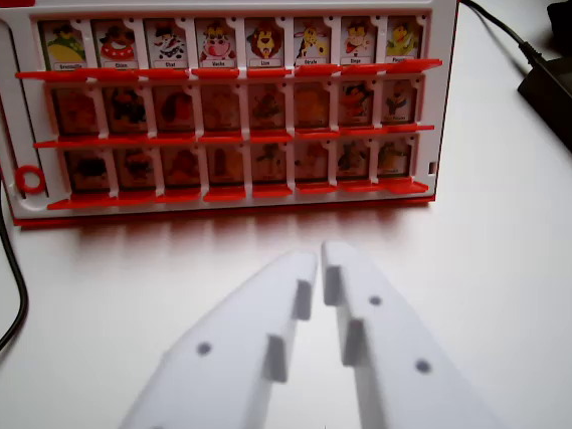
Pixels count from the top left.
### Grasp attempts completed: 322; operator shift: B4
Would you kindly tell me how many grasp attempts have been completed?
322 grasp attempts

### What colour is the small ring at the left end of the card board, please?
Red

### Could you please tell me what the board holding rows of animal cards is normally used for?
Playing a game

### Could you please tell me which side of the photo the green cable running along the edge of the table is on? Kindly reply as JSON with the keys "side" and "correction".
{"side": "left", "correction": "The cable is black, not green."}

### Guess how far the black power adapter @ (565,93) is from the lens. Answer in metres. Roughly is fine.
Somewhere near 0.31 metres.

